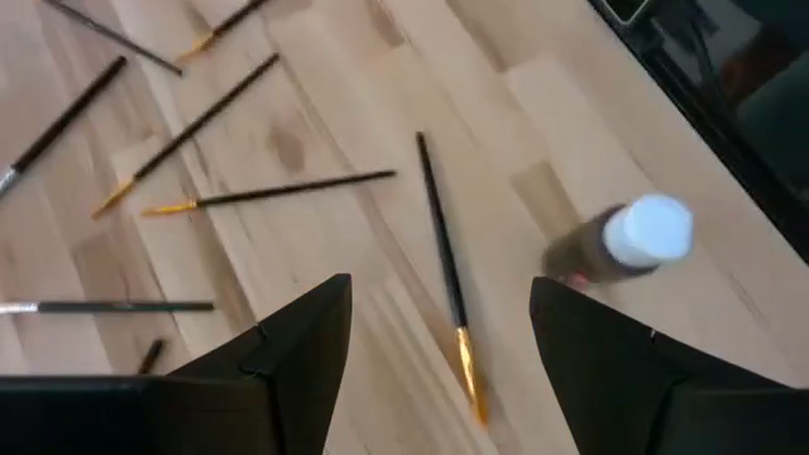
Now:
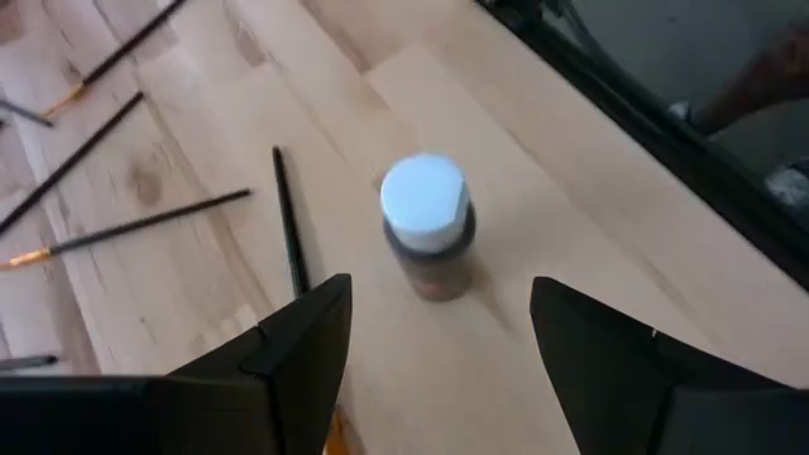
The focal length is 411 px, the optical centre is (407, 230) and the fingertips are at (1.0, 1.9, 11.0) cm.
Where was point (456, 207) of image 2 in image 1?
[683, 244]
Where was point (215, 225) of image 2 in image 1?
[362, 201]
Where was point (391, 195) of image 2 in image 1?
[641, 228]
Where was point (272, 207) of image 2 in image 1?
[417, 190]
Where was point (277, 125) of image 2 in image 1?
[417, 110]
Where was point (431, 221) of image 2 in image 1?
[666, 251]
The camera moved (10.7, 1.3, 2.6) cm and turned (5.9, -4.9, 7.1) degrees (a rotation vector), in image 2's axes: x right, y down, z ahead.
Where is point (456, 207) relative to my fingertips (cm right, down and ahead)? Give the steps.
Match in image 1: (683, 244)
Lens distortion: small
Without the rotation = (683, 244) rotated by (-5.9, 4.9, -7.1) degrees = (741, 250)
Parallax in x = 741 − 456 = 285 px
Pixels from centre = 741 − 407 = 334 px
Depth = (focal length × move right − pixels from centre × move ahead) / parallax = (411 × 10.7 − 334 × 2.6) / 285 = (4397.7 − 868.4) / 285 = 3529.3 / 285 = 12.4 cm
Right of the camera = (x − centre x) × depth / focal length = (456 − 407) × 12.4 / 411 = 1.5 cm
Down from the camera = (y − centre y) × depth / focal length = (207 − 230) × 12.4 / 411 = -0.7 cm
From the fingertips = (right, down, depth) − fingertips = (1.5, -0.7, 12.4) − (1.0, 1.9, 11.0) = (0.5, -2.6, 1.4) cm
Is that point where the fingertips would close? no
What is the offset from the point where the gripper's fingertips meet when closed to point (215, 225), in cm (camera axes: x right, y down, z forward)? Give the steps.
Match in image 1: (362, 201)
Lens distortion: small
Without the rotation = (362, 201) rotated by (-5.9, 4.9, -7.1) degrees = (397, 247)
Parallax in x = 397 − 215 = 182 px
Pixels from centre = 397 − 407 = -10 px
Depth = (focal length × move right − pixels from centre × move ahead) / parallax = (411 × 10.7 − (-10) × 2.6) / 182 = (4397.7 − (-26)) / 182 = 4423.7 / 182 = 24.3 cm
Right of the camera = (x − centre x) × depth / focal length = (215 − 407) × 24.3 / 411 = -11.4 cm
Down from the camera = (y − centre y) × depth / focal length = (225 − 230) × 24.3 / 411 = -0.3 cm
From the fingertips = (right, down, depth) − fingertips = (-11.4, -0.3, 24.3) − (1.0, 1.9, 11.0) = (-12.4, -2.2, 13.3) cm
Is that point where the fingertips would close? no
